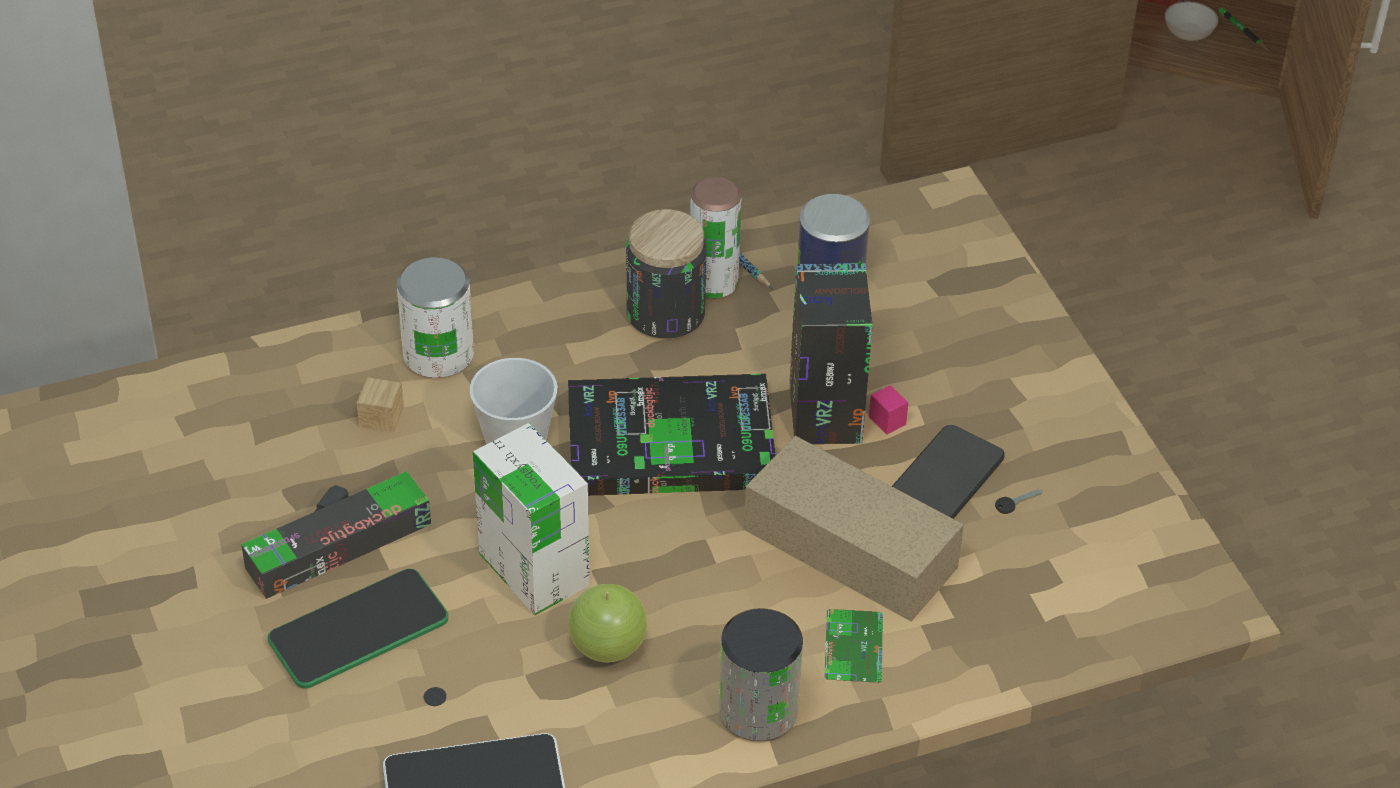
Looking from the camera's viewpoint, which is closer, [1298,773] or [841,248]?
[841,248]

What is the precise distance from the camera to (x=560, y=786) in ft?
7.87

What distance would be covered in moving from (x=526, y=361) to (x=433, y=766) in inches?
18.26

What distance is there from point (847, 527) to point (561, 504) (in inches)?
11.15

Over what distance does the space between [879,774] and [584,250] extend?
1052mm

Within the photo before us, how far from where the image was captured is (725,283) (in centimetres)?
284.1

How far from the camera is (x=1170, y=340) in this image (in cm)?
392.3

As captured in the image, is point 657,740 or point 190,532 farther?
point 190,532

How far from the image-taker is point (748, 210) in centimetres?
410.8

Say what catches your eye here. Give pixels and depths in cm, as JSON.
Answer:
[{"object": "can", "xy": [760, 674], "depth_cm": 237.2}]

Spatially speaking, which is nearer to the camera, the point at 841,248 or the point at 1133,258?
the point at 841,248

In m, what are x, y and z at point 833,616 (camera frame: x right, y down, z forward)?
(0.128, 0.214, 2.552)

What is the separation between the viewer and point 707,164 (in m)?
4.18

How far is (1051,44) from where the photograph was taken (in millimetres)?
4070

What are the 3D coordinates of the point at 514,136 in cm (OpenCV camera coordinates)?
(-29.5, -40.9, 422.2)

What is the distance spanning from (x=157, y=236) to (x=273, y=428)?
1414mm

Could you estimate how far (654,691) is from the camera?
248.6 cm

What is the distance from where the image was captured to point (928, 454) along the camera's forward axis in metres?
2.69
